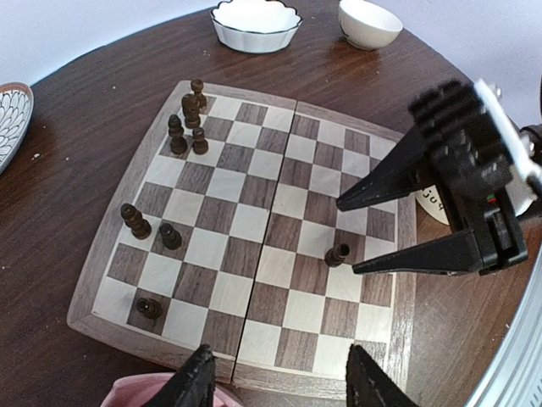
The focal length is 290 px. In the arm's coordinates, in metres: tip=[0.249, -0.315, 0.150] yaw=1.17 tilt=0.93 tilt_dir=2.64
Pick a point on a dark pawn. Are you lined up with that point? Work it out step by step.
Dark pawn: pixel (140, 226)
Going straight down, the gripper lands at: (261, 356)
Gap right in the picture ≈ -0.099 m
Gap up in the picture ≈ 0.088 m
Picture right, in the arm's axes = (cos(yaw), sin(yaw)) = (cos(1.17), sin(1.17)) = (0.390, 0.921)
Picture up, in the arm's axes = (-sin(yaw), cos(yaw)) = (-0.921, 0.390)
Move = gap right × picture right + gap up × picture up = -0.099 × (0.390, 0.921) + 0.088 × (-0.921, 0.390) = (-0.120, -0.057) m
New position = tip + move = (0.249, -0.315) + (-0.120, -0.057) = (0.129, -0.372) m
Distance to move = √((-0.120)² + (-0.057)²) = 0.133 m
Lined up (within 0.02 m)? 0.133 ≥ 0.02, so no
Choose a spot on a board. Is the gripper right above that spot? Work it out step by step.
Board: pixel (247, 287)
Going straight down, the gripper lands at: (261, 356)
Gap right in the picture ≈ -0.012 m
Gap up in the picture ≈ 0.051 m
Picture right, in the arm's axes = (cos(yaw), sin(yaw)) = (cos(1.17), sin(1.17)) = (0.390, 0.921)
Picture up, in the arm's axes = (-sin(yaw), cos(yaw)) = (-0.921, 0.390)
Move = gap right × picture right + gap up × picture up = -0.012 × (0.390, 0.921) + 0.051 × (-0.921, 0.390) = (-0.052, 0.009) m
New position = tip + move = (0.249, -0.315) + (-0.052, 0.009) = (0.197, -0.306) m
Distance to move = √((-0.052)² + 0.009²) = 0.053 m
Lined up (within 0.02 m)? 0.053 ≥ 0.02, so no
